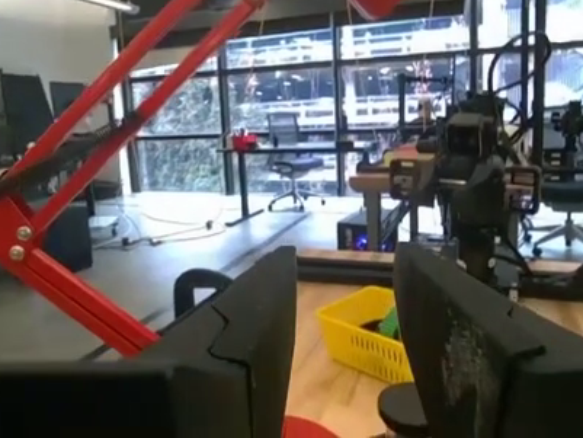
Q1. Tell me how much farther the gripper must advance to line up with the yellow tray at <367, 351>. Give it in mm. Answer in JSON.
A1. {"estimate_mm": 315}

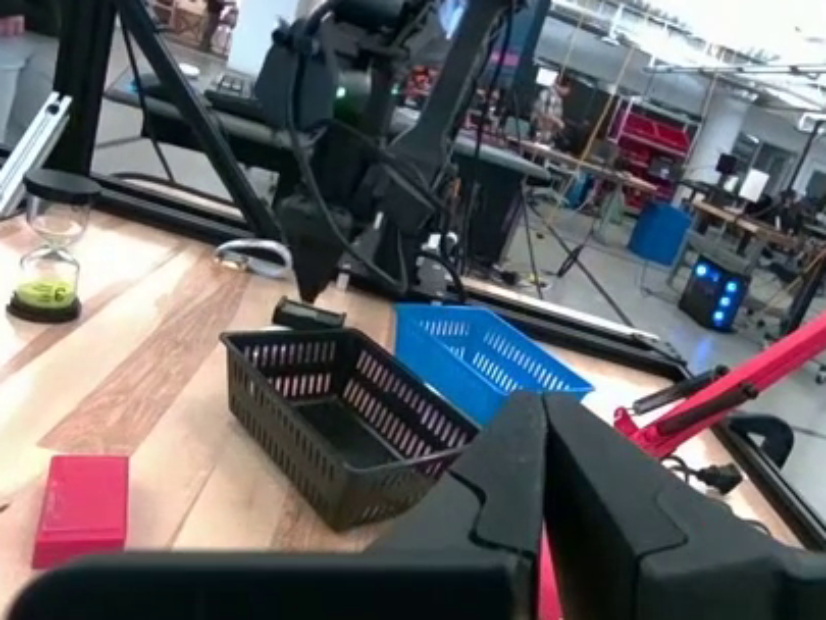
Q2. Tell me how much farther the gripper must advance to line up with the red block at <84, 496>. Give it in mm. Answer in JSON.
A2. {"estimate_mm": 160}

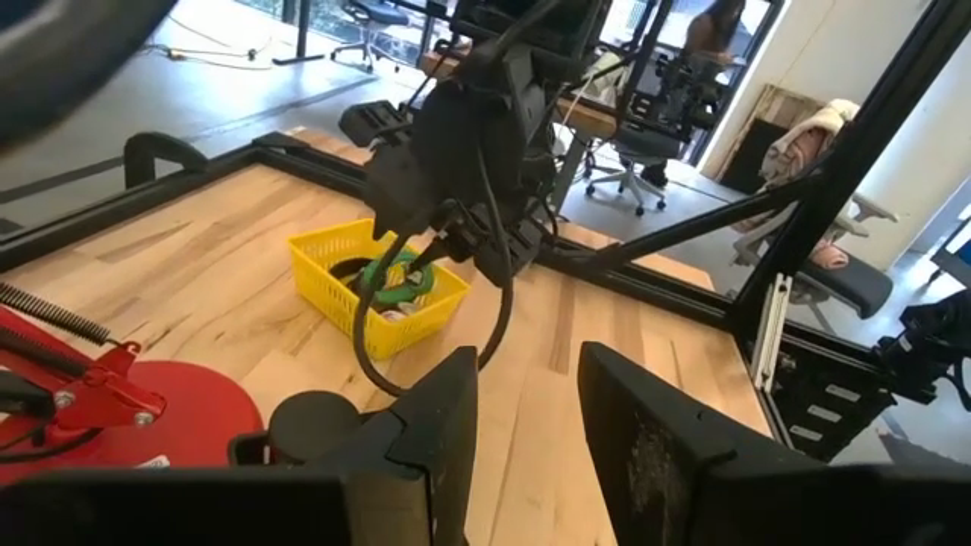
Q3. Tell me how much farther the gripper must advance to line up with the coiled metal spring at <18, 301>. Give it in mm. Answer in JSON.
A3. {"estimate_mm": 125}

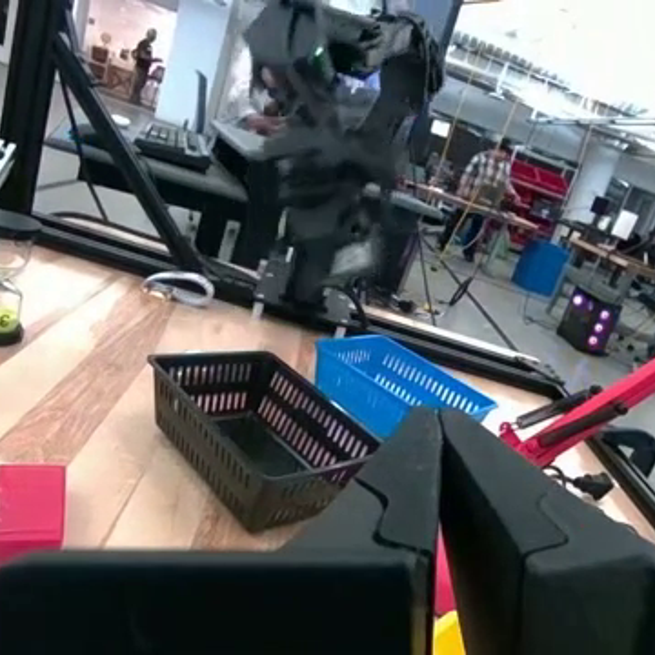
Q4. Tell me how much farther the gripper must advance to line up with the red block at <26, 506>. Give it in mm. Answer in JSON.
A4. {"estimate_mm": 157}

